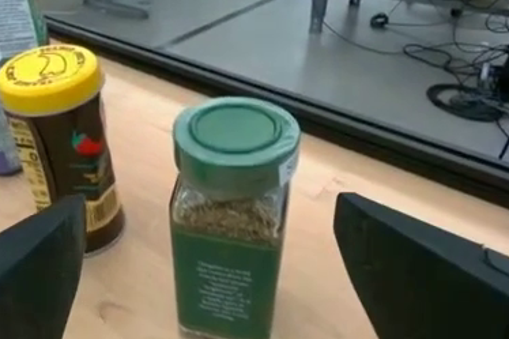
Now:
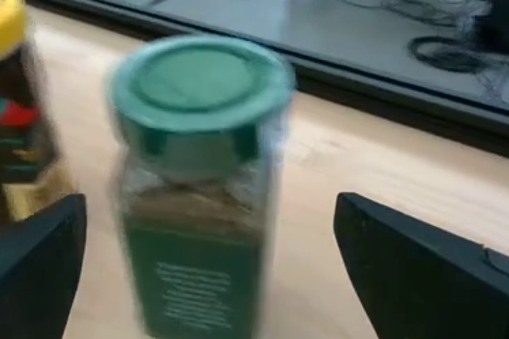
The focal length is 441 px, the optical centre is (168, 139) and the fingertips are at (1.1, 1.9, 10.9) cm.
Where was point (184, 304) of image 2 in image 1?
[214, 297]
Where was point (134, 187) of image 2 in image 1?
[187, 203]
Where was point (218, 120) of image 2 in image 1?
[249, 159]
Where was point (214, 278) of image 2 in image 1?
[240, 276]
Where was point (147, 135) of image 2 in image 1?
[198, 167]
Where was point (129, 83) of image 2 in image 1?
[188, 129]
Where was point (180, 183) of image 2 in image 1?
[220, 201]
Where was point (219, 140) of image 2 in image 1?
[250, 173]
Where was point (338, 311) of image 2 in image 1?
[335, 317]
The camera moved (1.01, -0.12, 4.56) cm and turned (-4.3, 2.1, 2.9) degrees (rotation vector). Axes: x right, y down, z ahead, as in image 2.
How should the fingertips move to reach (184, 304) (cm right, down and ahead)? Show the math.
In image 1: (214, 297)
Lens distortion: small
With the camera's turn undone = (214, 297) rotated by (4.3, -2.1, -2.9) degrees = (204, 258)
Disparity in y = 258 - 304 = -46 px
Pixels from centre = 258 - 139 = 119 px
Depth = (focal length * move down - pixels from centre * move ahead) / disparity = (441 * (-0.12) - 119 * 4.56) / (-46) = (-52.92 - 542.64) / (-46) = -595.56 / (-46) = 12.9 cm
Right of the camera = (x - centre x) * depth / focal length = (184 - 168) * 12.9 / 441 = 0.5 cm
Down from the camera = (y - centre y) * depth / focal length = (304 - 139) * 12.9 / 441 = 4.8 cm
Offset = (right, down, depth) - fingertips = (0.5, 4.8, 12.9) - (1.1, 1.9, 10.9) = (-0.6, 2.9, 2.0) cm
Between the fingers? no
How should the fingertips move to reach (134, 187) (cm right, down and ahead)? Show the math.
In image 1: (187, 203)
Lens distortion: small
With the camera's turn undone = (187, 203) rotated by (4.3, -2.1, -2.9) degrees = (173, 169)
Disparity in x = 173 - 134 = 39 px
Pixels from centre = 173 - 168 = 5 px
Depth = (focal length * move right - pixels from centre * move ahead) / disparity = (441 * 1.01 - 5 * 4.56) / 39 = (445.41 - 22.8) / 39 = 422.61 / 39 = 10.8 cm
Right of the camera = (x - centre x) * depth / focal length = (134 - 168) * 10.8 / 441 = -0.8 cm
Down from the camera = (y - centre y) * depth / focal length = (187 - 139) * 10.8 / 441 = 1.2 cm
Offset = (right, down, depth) - fingertips = (-0.8, 1.2, 10.8) - (1.1, 1.9, 10.9) = (-1.9, -0.7, -0.1) cm
Between the fingers? yes
